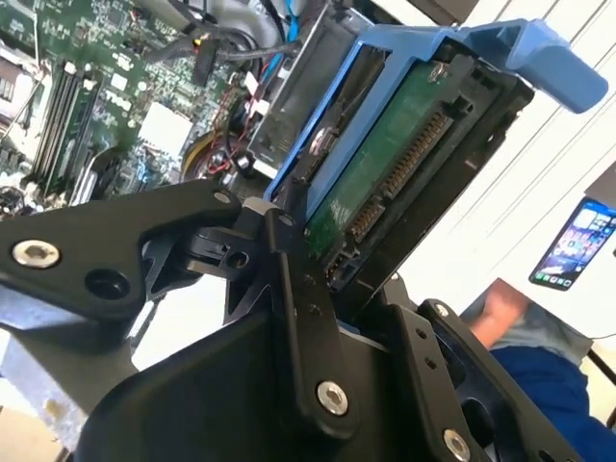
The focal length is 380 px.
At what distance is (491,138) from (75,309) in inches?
3.76

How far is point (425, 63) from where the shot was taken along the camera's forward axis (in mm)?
105

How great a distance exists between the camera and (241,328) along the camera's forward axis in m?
0.080

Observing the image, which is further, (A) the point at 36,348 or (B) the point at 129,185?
(B) the point at 129,185

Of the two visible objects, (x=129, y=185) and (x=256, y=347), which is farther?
(x=129, y=185)

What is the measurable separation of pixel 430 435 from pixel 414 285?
478 mm

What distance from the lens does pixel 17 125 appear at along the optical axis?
0.405 meters

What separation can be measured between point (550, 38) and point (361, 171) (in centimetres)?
5.5

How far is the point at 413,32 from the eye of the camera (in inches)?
4.57

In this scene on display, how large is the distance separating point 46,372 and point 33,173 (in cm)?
46.4

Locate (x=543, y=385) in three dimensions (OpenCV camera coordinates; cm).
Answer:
(54.1, 35.8, 86.2)

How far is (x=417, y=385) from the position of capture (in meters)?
0.081

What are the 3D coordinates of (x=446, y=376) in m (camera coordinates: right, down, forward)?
(0.032, 0.034, 0.088)

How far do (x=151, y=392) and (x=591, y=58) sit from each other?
510 millimetres

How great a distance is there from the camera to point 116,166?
1.368 feet

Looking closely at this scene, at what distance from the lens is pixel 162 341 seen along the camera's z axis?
0.551 meters

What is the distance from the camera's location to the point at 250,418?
0.211 feet

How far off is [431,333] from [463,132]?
0.053 metres

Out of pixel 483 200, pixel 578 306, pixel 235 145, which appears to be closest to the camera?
pixel 235 145

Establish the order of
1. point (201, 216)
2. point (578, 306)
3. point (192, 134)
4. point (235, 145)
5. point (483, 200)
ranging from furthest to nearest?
point (578, 306), point (483, 200), point (192, 134), point (235, 145), point (201, 216)

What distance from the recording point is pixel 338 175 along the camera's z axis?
0.415ft

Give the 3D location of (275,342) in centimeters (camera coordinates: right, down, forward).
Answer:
(-0.6, 2.3, 7.9)

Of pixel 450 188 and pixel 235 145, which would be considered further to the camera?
pixel 235 145
